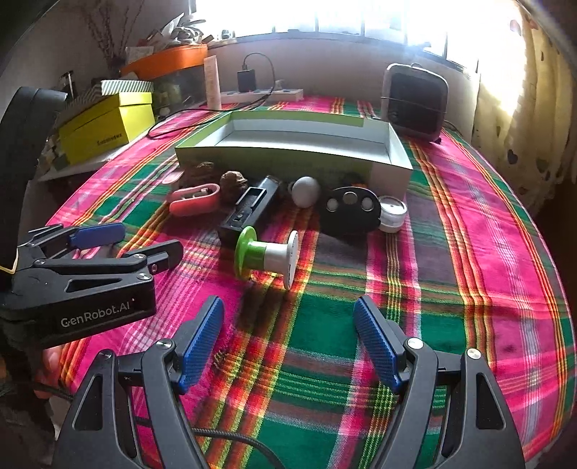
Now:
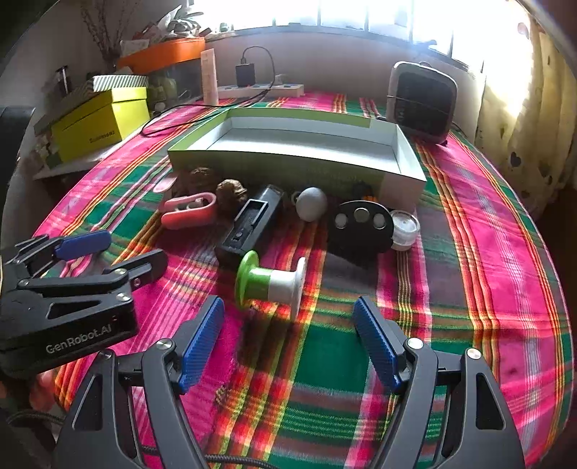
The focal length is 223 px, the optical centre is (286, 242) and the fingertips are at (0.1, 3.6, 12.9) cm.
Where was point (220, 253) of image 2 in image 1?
[222, 233]
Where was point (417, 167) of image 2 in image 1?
[406, 160]
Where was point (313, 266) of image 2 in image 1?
[306, 244]
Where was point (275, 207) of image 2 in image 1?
[273, 194]
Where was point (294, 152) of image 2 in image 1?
[292, 147]
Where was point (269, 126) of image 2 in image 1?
[269, 128]
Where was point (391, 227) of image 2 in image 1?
[378, 209]
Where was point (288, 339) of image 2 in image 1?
[283, 307]
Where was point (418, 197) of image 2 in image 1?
[408, 187]
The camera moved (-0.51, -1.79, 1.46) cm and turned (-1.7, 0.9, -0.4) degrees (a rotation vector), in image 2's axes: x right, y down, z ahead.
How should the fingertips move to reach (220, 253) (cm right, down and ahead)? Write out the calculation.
In image 1: (222, 233)
Lens distortion: small
Corrected for the turn = (222, 233) rotated by (1.7, -0.9, 0.4) degrees = (218, 226)
Shift in y = 226 - 253 = -27 px
Pixels from centre = 226 - 242 = -16 px
Depth = (focal length * move down - pixels from centre * move ahead) / shift = (223 * (-1.79) - (-16) * 1.46) / (-27) = (-399.17 - (-23.36)) / (-27) = -375.81 / (-27) = 13.9 cm
Right of the camera ~ -4.3 cm
Down from the camera ~ 0.7 cm
Offset = (right, down, depth) - fingertips = (-4.3, 0.7, 13.9) - (0.1, 3.6, 12.9) = (-4.4, -2.9, 1.0) cm
If I closed now, would that point be between the fingertips? no
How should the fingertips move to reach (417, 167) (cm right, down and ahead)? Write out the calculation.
In image 1: (406, 160)
Lens distortion: too large to triangulate
Depth ~ 16.4 cm
Right of the camera ~ 11.5 cm
Down from the camera ~ -6.5 cm
Offset = (right, down, depth) - fingertips = (11.5, -6.5, 16.4) - (0.1, 3.6, 12.9) = (11.4, -10.1, 3.5) cm
If I closed now, would that point be between the fingertips? no
